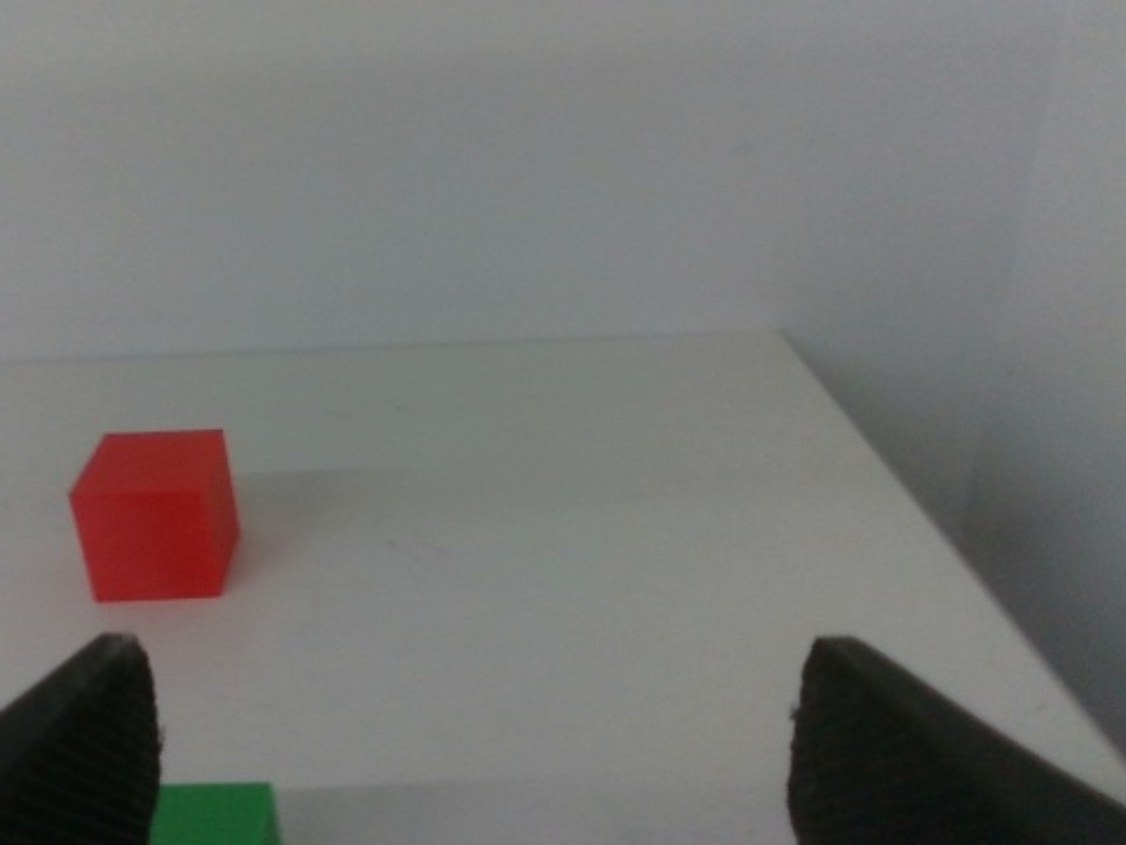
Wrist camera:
Operator: Let me know whether the red cube exceeds 0.12 m in width. (yes/no)
Robot: no
